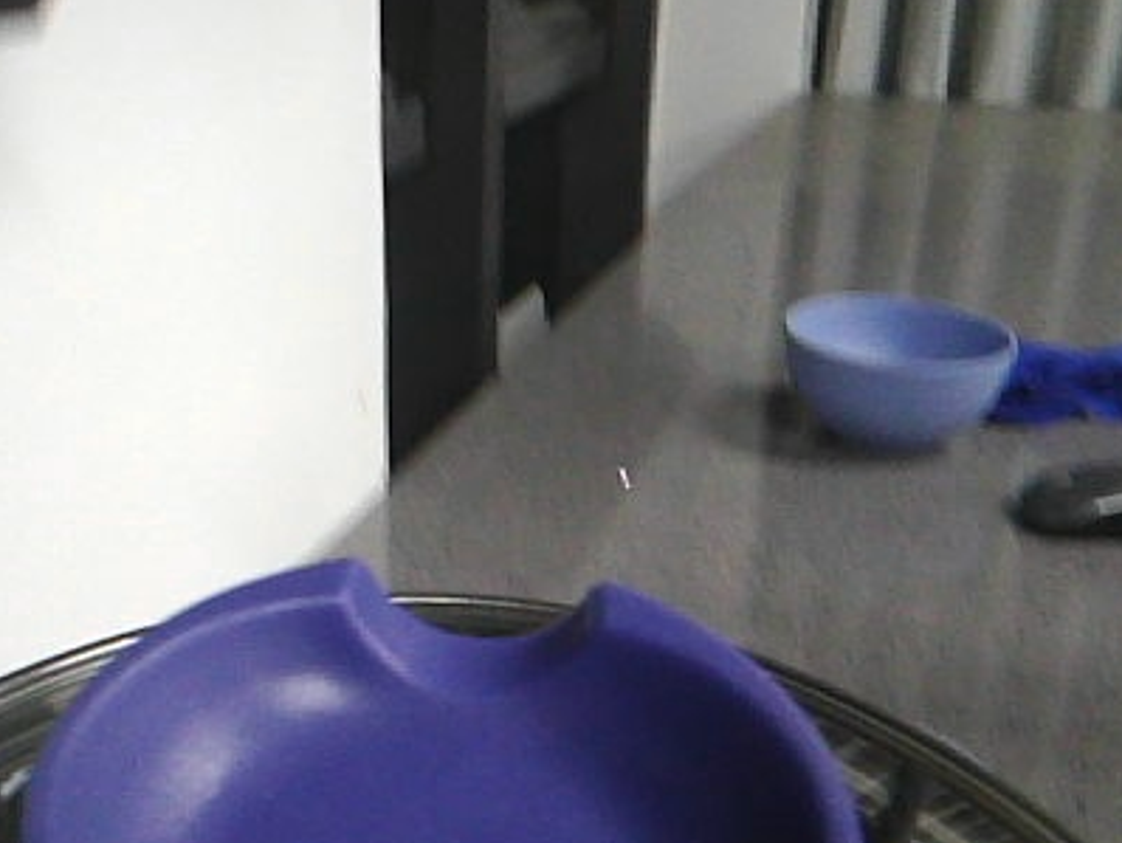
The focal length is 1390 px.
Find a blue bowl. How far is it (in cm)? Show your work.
Position in the image: (897, 370)
Edges: (787, 350), (1000, 393)
Size in pixels = sqrt((1000 - 787)^2 + (393 - 350)^2) = 217 px
Actual size: about 13.4 cm
Distance = focal length * actual size / size in pixels = 1390 * 13.4 / 217 = 85.8 cm
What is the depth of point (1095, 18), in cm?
231.1
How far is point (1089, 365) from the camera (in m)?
0.998
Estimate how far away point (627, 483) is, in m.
0.879
